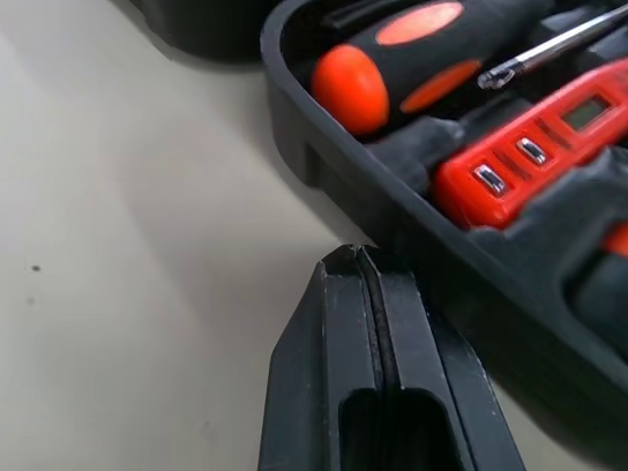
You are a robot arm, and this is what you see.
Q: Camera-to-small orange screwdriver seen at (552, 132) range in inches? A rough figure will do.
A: That's 4 inches.
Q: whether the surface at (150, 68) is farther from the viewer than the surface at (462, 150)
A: yes
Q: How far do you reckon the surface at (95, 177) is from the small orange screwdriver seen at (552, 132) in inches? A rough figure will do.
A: About 4 inches apart.
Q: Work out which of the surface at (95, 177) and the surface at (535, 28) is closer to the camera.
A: Should be the surface at (95, 177).
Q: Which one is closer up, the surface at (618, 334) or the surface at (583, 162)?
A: The closer one is the surface at (618, 334).
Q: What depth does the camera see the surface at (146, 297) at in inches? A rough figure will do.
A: Close to 4 inches.
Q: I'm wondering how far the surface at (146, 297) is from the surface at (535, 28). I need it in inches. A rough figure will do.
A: Just about 5 inches.
